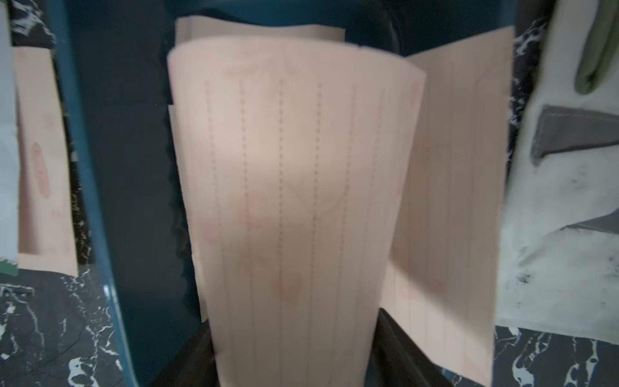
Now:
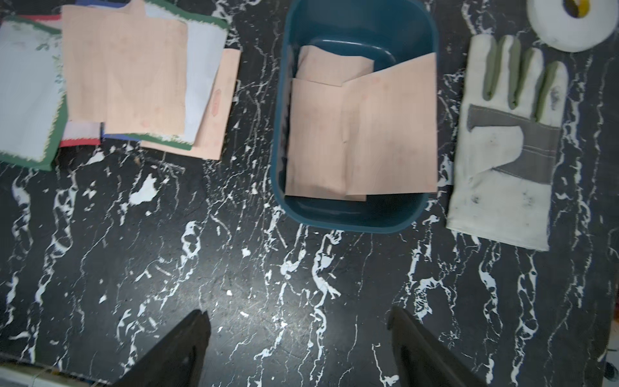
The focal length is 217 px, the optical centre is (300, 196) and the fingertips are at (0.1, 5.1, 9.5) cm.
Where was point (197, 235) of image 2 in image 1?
[90, 374]
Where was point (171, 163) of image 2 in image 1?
[7, 283]
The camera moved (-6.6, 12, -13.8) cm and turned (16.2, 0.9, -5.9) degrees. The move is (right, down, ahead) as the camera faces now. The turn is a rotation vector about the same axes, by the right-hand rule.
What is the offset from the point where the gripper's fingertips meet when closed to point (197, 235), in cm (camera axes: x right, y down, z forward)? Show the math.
Match in image 1: (90, 374)
Lens distortion: small
Without the rotation = (90, 374) rotated by (-16.2, -0.9, 5.9) degrees = (-19, 482)
Shift in y = 482 − 235 = 247 px
Pixels from centre = 482 − 196 = 286 px
Depth = (focal length × move down − pixels from centre × move ahead) ÷ shift = (217 × 12 − 286 × (-13.8)) ÷ 247 = (2604 − (-3946.8)) ÷ 247 = 6550.8 ÷ 247 = 26.5 cm
Right of the camera ≈ -12.6 cm
Down from the camera ≈ 4.4 cm
Offset = (right, down, depth) − fingertips = (-12.6, 4.4, 26.5) − (0.1, 5.1, 9.5) = (-12.7, -0.7, 17.0) cm
Would the fingertips close on that exact spot? no
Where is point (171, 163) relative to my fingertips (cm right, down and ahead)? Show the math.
Match in image 1: (7, 283)
Lens distortion: small
Without the rotation = (7, 283) rotated by (-16.2, -0.9, 5.9) degrees = (-62, 329)
Shift in x = -62 − 171 = -233 px
Pixels from centre = -62 − 300 = -362 px
Depth = (focal length × move right − pixels from centre × move ahead) ÷ shift = (217 × (-6.6) − (-362) × (-13.8)) ÷ (-233) = (-1432.2 − 4995.6) ÷ (-233) = -6427.8 ÷ (-233) = 27.6 cm
Right of the camera ≈ -16.4 cm
Down from the camera ≈ -3.9 cm
Offset = (right, down, depth) − fingertips = (-16.4, -3.9, 27.6) − (0.1, 5.1, 9.5) = (-16.5, -9.0, 18.1) cm
Would the fingertips close on that exact spot? no
